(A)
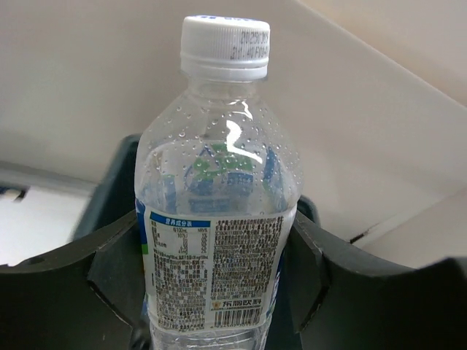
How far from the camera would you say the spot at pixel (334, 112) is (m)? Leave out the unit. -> 0.579
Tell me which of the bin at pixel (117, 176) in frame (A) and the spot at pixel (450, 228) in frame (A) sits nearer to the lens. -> bin at pixel (117, 176) in frame (A)
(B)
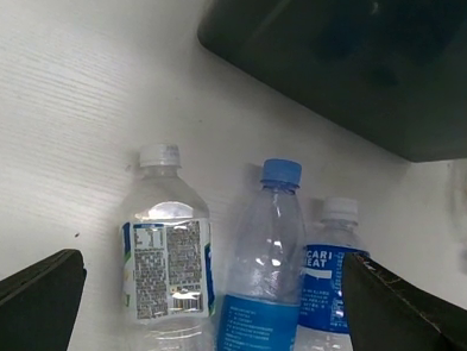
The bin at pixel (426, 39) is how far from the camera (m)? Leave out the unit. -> 0.276
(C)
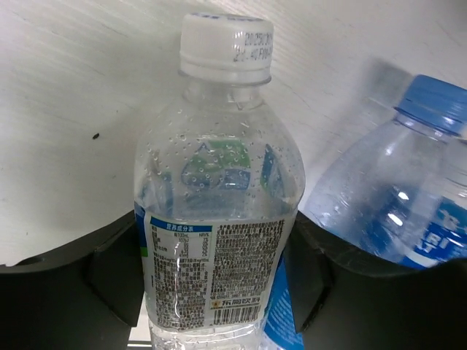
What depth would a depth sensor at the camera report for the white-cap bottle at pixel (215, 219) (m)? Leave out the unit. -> 0.100
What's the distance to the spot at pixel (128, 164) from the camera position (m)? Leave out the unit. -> 0.154
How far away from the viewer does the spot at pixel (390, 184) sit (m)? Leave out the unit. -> 0.157
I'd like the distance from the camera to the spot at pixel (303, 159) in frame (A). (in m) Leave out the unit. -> 0.682
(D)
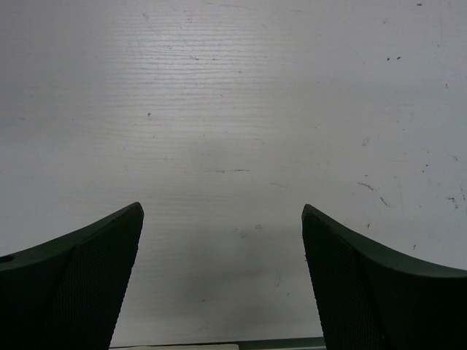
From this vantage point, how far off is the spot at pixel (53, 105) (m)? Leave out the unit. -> 0.226
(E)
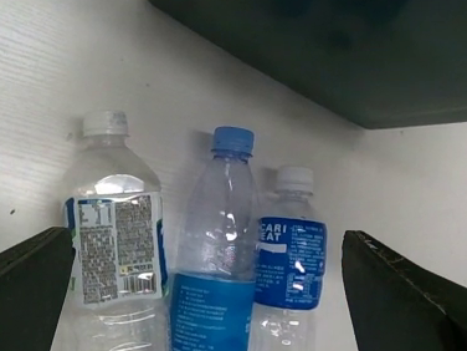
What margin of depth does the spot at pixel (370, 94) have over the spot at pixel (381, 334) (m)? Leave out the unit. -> 0.283
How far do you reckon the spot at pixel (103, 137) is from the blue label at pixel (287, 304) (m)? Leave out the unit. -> 0.187
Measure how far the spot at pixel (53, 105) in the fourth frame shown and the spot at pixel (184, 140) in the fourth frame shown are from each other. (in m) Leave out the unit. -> 0.107
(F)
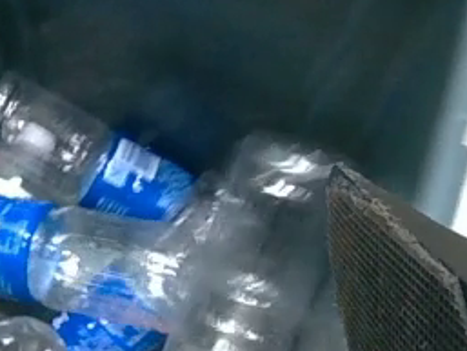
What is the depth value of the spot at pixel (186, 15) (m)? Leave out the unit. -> 0.404
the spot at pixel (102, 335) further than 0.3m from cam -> yes
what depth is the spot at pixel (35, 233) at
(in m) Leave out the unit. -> 0.438
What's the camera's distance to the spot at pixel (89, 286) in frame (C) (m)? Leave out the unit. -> 0.076
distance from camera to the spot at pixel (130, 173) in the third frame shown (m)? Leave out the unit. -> 0.157
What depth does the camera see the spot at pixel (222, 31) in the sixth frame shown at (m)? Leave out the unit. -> 0.402
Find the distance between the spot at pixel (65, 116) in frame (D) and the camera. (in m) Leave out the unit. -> 0.228
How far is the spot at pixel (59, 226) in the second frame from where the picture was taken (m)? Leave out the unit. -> 0.360
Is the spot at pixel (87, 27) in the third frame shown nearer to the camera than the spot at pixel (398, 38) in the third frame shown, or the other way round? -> spot at pixel (87, 27) in the third frame shown
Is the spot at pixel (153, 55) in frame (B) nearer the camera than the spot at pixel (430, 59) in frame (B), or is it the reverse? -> spot at pixel (430, 59) in frame (B)
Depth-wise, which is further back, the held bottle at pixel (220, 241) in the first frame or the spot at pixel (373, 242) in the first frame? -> spot at pixel (373, 242) in the first frame
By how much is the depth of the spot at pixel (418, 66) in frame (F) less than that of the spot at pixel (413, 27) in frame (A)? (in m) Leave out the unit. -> 0.139
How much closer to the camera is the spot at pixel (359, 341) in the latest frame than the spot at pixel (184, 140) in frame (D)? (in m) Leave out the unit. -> 0.108
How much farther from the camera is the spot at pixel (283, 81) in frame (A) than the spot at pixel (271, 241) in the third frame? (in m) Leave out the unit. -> 0.409
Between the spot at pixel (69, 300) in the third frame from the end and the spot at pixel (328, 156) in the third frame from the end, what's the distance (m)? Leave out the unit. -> 0.218
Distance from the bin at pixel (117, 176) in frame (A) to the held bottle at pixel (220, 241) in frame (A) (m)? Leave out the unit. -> 0.271
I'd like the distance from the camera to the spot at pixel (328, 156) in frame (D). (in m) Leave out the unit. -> 0.249
